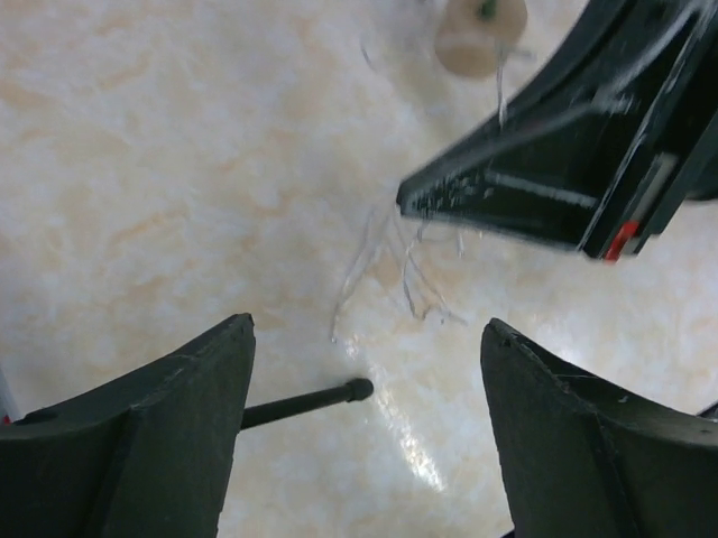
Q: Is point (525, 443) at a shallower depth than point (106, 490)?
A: no
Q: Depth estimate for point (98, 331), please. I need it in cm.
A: Roughly 40.8 cm.
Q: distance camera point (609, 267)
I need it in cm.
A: I'd say 44.3 cm.
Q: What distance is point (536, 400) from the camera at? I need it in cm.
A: About 9.9 cm.
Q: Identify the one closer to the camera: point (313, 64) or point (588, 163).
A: Point (588, 163) is closer.
